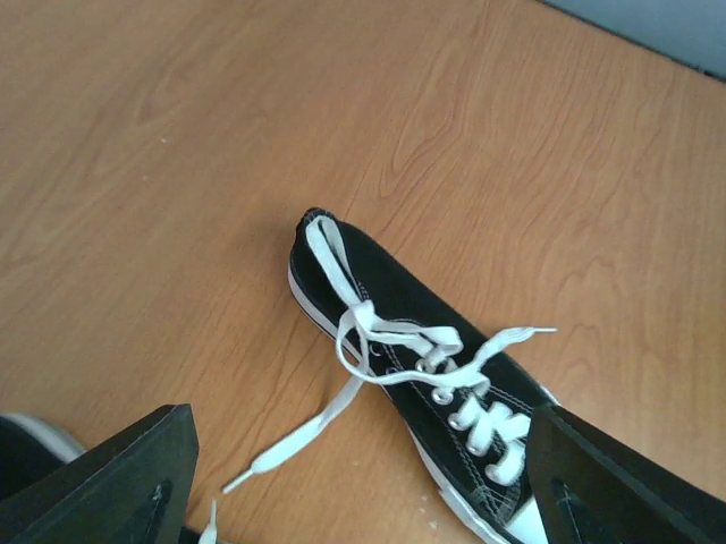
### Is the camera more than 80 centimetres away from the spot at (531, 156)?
no

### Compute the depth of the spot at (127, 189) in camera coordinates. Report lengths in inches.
12.5 inches

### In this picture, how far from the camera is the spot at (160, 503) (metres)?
0.082 metres

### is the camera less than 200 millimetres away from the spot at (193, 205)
no

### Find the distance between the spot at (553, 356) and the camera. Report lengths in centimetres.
31.0 centimetres

